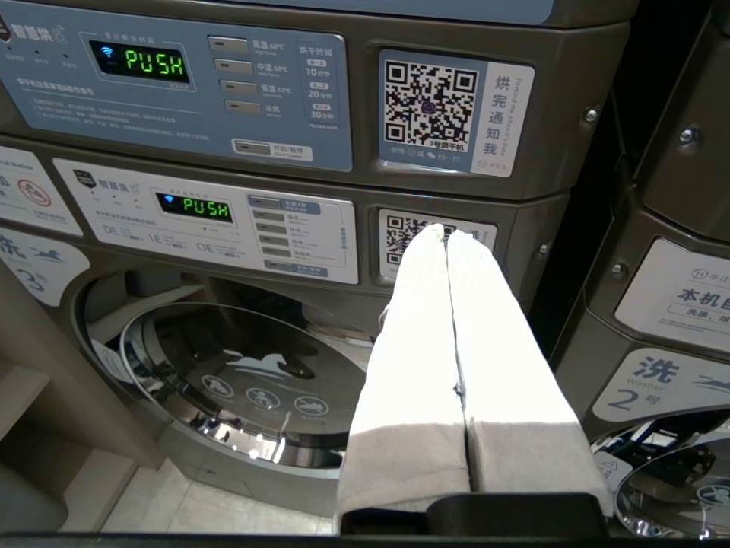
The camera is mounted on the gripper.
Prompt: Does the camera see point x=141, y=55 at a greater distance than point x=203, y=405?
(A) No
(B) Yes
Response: (A)

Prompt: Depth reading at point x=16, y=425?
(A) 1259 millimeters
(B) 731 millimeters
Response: (A)

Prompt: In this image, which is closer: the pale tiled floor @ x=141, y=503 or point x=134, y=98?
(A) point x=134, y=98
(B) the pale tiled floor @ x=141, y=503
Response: (A)

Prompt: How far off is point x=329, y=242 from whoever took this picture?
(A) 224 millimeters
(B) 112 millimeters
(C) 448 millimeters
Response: (C)

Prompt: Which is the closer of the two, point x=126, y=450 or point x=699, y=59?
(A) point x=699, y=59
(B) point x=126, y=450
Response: (A)

